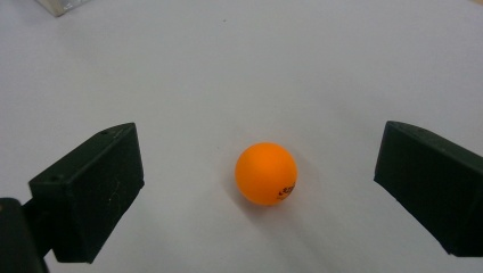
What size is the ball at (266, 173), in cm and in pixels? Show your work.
True size ≈ 3.9 cm
Opposite edges: (266, 142), (266, 205)
Size in the image = 205 - 142 = 63 px
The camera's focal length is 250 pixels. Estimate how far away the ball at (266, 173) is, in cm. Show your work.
Distance = focal length × true size / size in the image = 250 × 3.9 / 63 = 15.5 cm
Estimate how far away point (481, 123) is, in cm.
19.2
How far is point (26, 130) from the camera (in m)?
0.212
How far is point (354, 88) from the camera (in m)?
0.216
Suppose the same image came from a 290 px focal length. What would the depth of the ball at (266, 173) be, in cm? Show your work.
Distance = focal length × true size / size in the image = 290 × 3.9 / 63 = 18.0 cm
